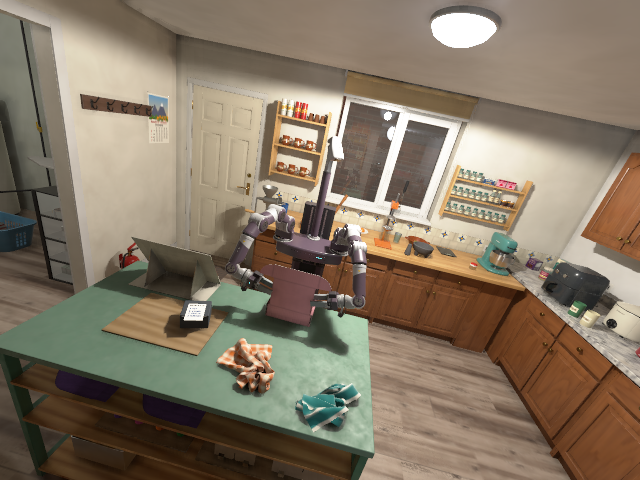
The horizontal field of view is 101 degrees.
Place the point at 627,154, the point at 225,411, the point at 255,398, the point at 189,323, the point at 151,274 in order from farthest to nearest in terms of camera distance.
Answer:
the point at 627,154, the point at 151,274, the point at 189,323, the point at 255,398, the point at 225,411

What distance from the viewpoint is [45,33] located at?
166.9 centimetres

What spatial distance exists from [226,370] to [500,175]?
3042mm

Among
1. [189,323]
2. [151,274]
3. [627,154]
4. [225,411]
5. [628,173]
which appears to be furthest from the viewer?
[627,154]

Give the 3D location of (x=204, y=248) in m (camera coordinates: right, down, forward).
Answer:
(-1.548, 0.114, 3.547)

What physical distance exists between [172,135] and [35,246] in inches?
77.32

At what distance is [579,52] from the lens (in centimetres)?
129.9

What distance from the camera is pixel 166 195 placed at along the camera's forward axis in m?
3.13

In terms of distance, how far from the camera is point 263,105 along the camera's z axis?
2819 mm

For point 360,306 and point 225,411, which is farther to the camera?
point 360,306

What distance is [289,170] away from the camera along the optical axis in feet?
9.38

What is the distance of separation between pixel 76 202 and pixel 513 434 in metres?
3.83

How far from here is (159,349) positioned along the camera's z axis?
1.08m

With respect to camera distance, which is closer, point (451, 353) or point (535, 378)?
point (535, 378)

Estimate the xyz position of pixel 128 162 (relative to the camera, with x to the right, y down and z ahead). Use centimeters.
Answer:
(-179.8, -72.8, 248.5)

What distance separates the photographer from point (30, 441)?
1.19 metres

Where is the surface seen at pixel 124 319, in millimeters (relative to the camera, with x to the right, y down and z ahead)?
(-867, 352, 1173)

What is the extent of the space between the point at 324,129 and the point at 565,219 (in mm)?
2723

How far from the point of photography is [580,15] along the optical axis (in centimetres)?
102.3

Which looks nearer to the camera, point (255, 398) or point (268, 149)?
point (255, 398)

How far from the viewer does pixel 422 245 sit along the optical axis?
8.864 ft

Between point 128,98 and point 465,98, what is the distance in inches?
120.44

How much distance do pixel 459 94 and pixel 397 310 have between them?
7.178 feet
